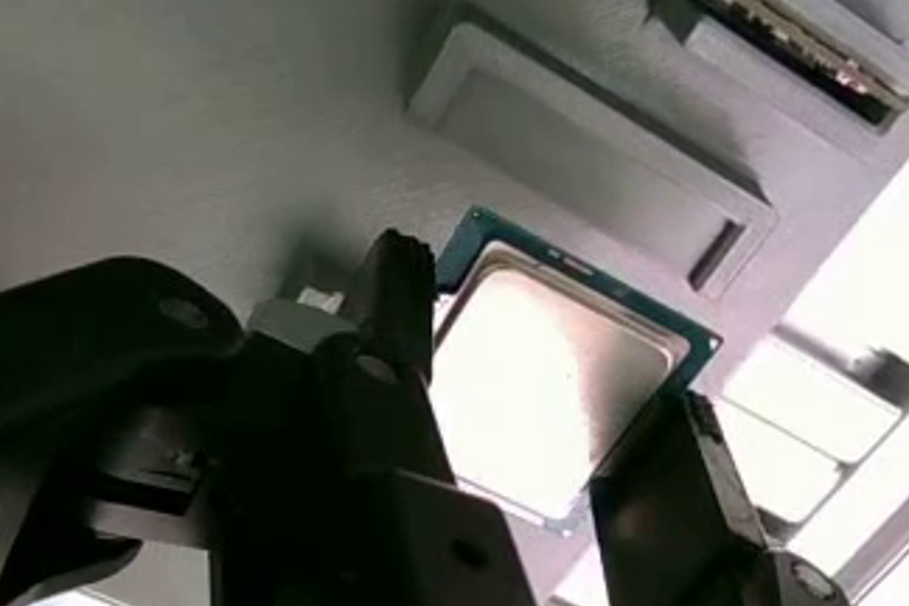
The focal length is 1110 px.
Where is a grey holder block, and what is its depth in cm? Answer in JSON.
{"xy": [495, 96], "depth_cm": 16.1}
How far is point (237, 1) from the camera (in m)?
0.16
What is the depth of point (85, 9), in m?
0.16
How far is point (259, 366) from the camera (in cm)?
11.4
